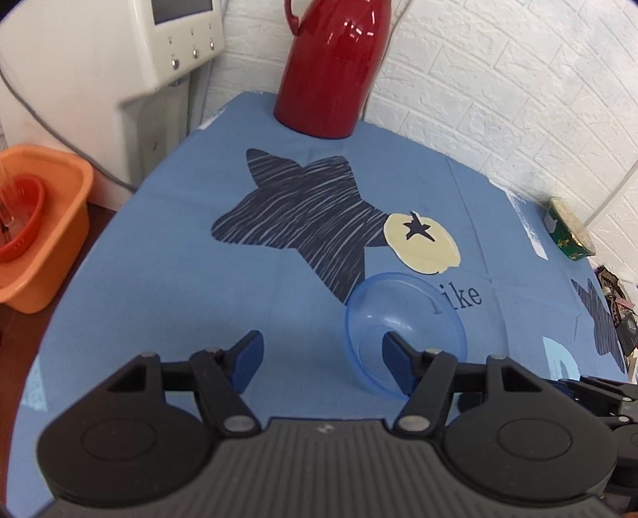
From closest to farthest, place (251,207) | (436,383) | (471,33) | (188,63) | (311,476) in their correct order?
(311,476)
(436,383)
(251,207)
(188,63)
(471,33)

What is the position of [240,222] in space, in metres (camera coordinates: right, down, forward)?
(-0.083, -0.039, 0.268)

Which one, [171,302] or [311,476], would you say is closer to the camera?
[311,476]

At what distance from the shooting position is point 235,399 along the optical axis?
2.69 inches

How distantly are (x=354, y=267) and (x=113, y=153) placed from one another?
385mm

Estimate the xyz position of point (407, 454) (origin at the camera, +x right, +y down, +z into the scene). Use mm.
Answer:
(15, 38, 49)

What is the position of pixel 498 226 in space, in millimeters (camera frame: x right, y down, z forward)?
(277, -63, 431)

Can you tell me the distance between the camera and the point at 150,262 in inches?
8.41

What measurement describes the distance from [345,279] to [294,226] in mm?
72

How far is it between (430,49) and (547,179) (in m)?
0.392

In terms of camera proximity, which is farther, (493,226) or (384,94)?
(384,94)

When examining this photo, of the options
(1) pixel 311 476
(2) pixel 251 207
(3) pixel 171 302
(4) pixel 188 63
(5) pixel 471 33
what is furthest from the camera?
(5) pixel 471 33

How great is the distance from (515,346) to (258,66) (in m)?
0.583

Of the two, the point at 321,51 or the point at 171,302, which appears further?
the point at 321,51

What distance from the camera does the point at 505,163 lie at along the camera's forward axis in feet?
1.713

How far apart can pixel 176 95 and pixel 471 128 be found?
1.815 feet

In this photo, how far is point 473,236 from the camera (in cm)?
38.2

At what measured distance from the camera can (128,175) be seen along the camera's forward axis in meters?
0.377

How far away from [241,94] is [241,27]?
13.1 cm

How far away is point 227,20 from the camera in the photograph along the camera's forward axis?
361 millimetres

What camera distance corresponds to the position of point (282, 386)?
19.4cm

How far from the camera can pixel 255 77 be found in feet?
1.482

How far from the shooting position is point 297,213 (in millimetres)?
298
